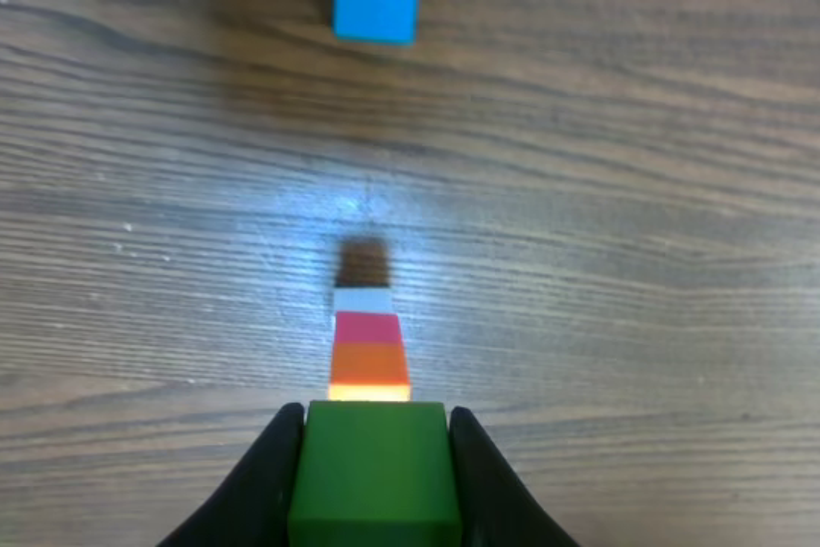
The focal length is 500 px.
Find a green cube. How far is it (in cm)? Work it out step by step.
Pixel: (375, 494)
Edge pixels: (298, 474), (453, 474)
Span in the image = 453 - 298 = 155 px
Physical span: about 2.5 cm
Depth = focal length * physical span / span in the image = 500 * 2.5 / 155 = 8.1 cm
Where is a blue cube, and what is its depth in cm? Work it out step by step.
Pixel: (362, 23)
Edge pixels: (334, 22), (415, 22)
Span in the image = 415 - 334 = 81 px
Physical span: about 2.6 cm
Depth = focal length * physical span / span in the image = 500 * 2.6 / 81 = 16.0 cm
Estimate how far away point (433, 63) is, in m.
0.191
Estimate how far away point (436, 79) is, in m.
0.194
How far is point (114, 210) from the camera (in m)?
0.207
